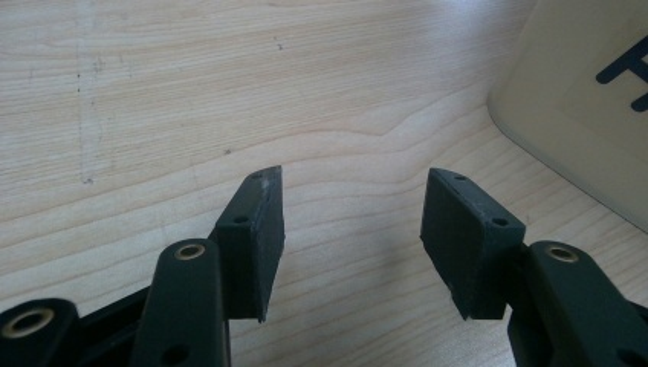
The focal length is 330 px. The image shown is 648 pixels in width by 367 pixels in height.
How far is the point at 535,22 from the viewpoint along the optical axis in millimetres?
121

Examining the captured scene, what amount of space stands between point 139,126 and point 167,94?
0.069 ft

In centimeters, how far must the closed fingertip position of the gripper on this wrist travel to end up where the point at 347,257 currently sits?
2.0

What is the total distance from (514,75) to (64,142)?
19.1 centimetres

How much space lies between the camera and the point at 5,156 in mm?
136

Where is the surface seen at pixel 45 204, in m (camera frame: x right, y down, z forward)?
(-0.107, 0.008, 0.126)

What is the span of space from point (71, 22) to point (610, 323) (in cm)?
25.0

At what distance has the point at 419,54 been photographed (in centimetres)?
17.6

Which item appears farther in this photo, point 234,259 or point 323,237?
point 323,237

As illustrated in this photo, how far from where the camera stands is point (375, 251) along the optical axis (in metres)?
0.121

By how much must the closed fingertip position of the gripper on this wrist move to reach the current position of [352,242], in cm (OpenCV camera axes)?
(0.1, 1.4, 0.9)

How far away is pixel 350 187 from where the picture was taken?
0.134 meters

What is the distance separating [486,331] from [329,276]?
0.055 metres

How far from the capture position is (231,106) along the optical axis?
15.3 cm

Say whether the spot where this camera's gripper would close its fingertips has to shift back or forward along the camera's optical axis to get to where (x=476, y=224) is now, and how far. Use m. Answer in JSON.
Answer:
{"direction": "back", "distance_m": 0.040}

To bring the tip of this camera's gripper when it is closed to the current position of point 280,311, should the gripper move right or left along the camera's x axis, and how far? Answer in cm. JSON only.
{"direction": "left", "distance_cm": 2.4}

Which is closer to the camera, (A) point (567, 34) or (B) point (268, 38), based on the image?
(A) point (567, 34)

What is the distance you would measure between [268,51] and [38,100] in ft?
0.357

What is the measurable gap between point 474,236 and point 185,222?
99mm

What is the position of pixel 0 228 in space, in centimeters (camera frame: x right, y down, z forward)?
(-11.8, 1.6, 12.0)

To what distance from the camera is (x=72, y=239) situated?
0.119 metres

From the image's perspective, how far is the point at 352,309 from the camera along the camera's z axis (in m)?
0.110

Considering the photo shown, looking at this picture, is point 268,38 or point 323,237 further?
point 268,38

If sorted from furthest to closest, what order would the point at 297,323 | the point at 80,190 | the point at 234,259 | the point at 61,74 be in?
the point at 61,74 > the point at 80,190 > the point at 297,323 > the point at 234,259

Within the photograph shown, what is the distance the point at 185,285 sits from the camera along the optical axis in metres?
0.058

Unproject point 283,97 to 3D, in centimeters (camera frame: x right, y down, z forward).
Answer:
(-1.9, -4.1, 15.7)

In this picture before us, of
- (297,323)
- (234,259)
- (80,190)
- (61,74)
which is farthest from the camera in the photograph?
(61,74)
